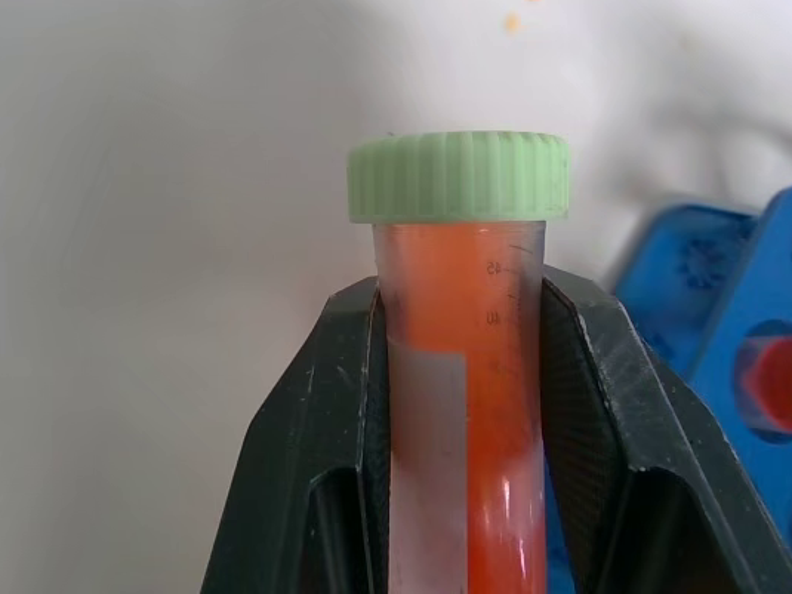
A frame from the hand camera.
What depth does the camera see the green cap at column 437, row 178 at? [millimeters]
around 77 mm

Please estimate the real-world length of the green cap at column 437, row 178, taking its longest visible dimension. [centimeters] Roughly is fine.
around 3 cm

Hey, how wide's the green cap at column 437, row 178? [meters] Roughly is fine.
around 0.01 m

